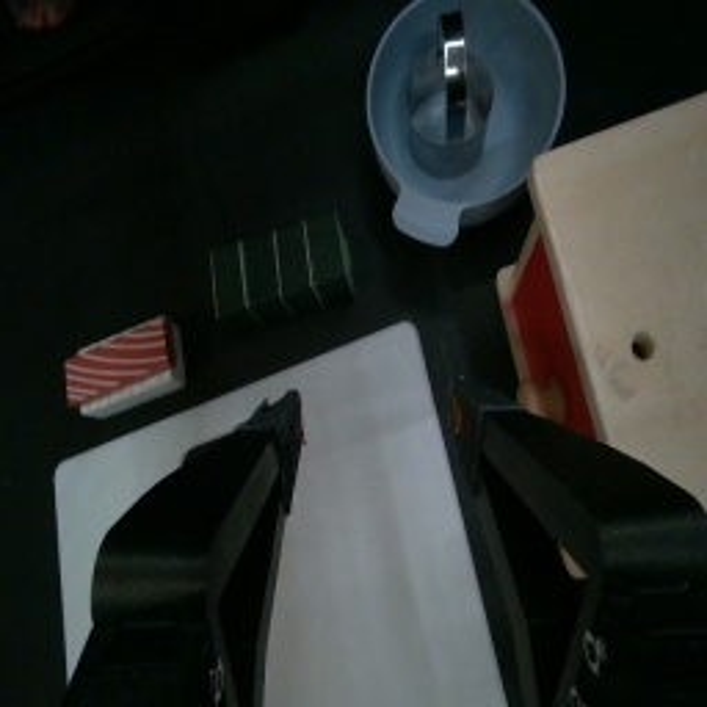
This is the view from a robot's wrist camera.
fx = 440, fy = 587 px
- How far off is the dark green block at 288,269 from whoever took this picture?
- Approx. 26.2 centimetres
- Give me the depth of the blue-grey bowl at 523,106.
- Approx. 29.6 centimetres
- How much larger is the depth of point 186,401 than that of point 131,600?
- Approx. 24.0 centimetres
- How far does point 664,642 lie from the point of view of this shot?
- Approx. 6.6 centimetres
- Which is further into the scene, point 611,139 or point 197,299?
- Point 197,299
